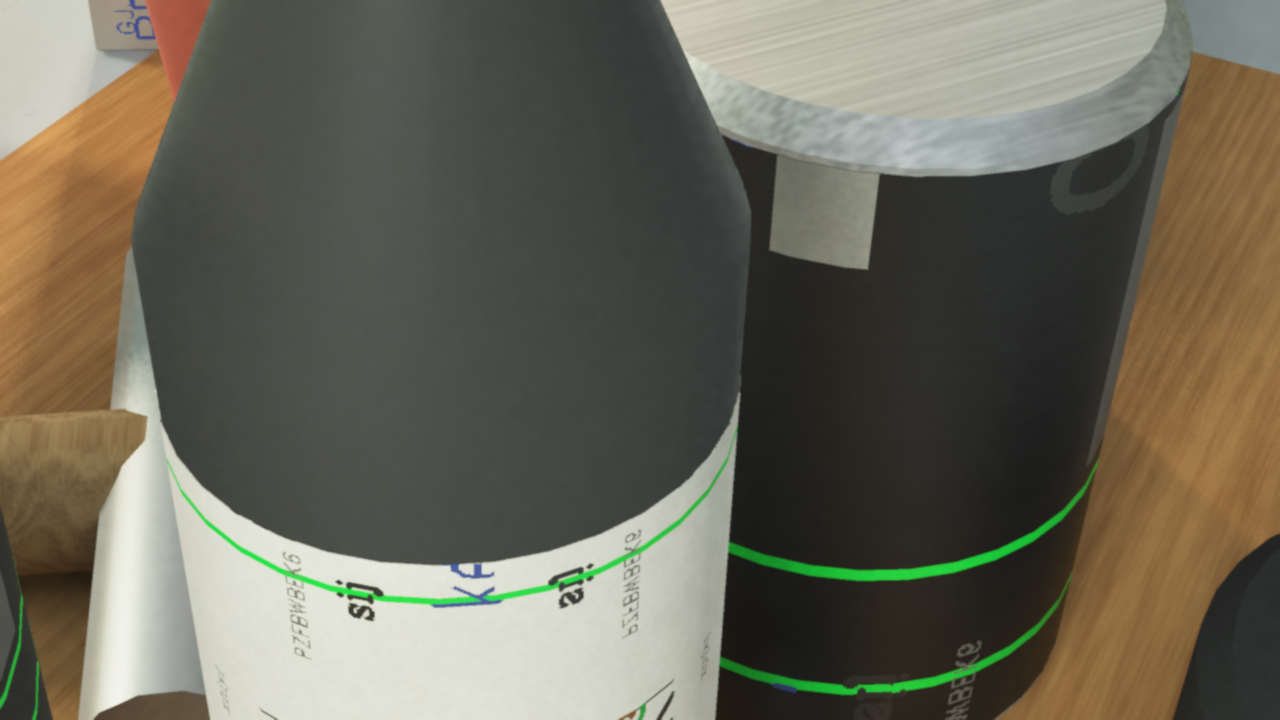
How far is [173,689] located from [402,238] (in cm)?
12.6

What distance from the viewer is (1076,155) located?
22.3 centimetres

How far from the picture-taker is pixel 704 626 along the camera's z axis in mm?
199

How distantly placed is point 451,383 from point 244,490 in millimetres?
25

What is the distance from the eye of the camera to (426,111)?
153 mm

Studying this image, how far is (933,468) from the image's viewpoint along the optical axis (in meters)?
0.248

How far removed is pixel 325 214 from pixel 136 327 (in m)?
0.179

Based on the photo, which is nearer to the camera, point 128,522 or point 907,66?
point 907,66

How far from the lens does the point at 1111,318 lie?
0.820 ft

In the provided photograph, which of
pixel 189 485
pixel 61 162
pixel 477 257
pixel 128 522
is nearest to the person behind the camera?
pixel 477 257

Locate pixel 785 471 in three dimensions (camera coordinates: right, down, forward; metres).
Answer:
(0.018, 0.014, 0.251)

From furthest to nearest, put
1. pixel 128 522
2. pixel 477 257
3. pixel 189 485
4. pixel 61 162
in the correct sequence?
pixel 61 162 > pixel 128 522 > pixel 189 485 > pixel 477 257

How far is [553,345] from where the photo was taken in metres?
0.160

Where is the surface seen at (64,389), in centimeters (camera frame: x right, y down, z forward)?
(-10.1, 0.5, 34.9)

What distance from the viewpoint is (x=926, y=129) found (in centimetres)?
22.0

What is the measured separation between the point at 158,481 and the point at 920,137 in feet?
0.436

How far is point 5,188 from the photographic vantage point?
39.6cm

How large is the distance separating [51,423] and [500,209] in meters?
0.169

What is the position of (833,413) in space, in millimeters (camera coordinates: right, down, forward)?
(24, 7, 243)

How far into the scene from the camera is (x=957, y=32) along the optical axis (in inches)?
9.24

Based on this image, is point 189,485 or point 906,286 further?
point 906,286

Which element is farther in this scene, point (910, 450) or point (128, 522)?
point (128, 522)

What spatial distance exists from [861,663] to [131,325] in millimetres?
136
